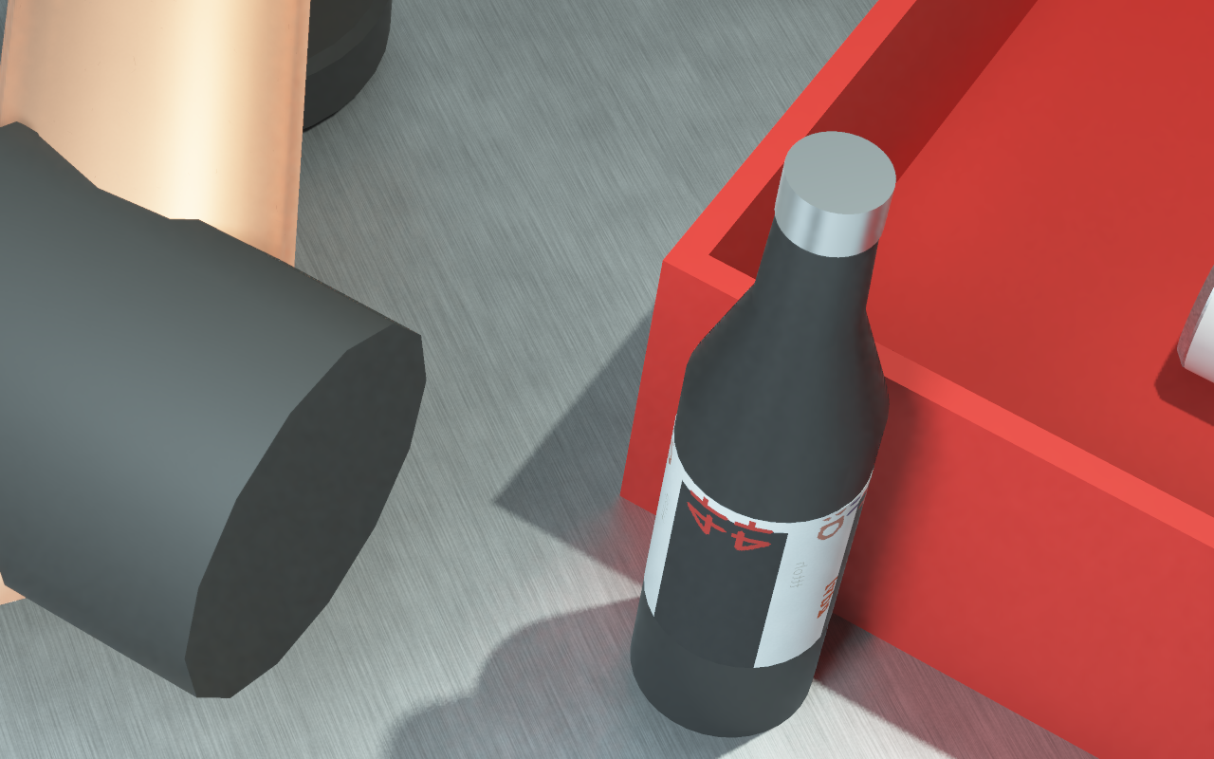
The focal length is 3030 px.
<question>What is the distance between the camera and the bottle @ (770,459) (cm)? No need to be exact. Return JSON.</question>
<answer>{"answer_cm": 85}</answer>
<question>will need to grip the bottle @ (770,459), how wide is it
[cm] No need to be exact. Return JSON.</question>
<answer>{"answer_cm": 6}</answer>
